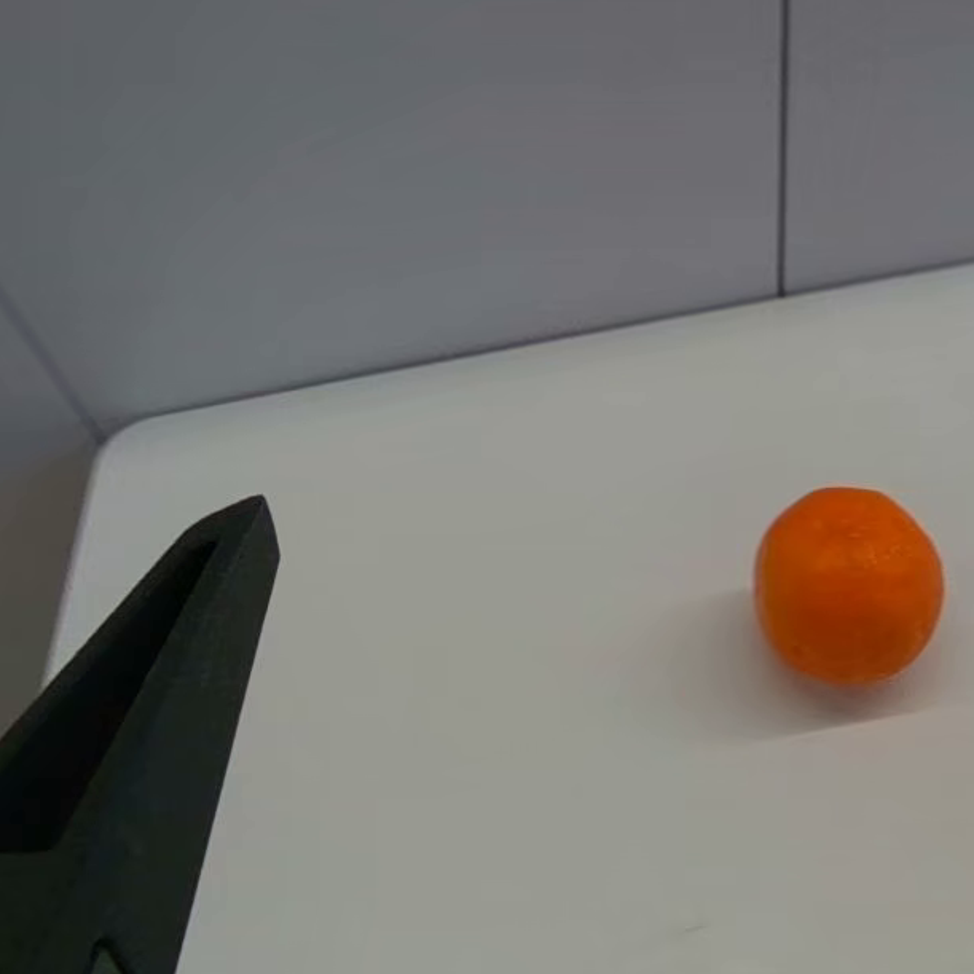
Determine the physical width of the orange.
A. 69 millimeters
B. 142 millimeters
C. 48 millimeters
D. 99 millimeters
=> A. 69 millimeters
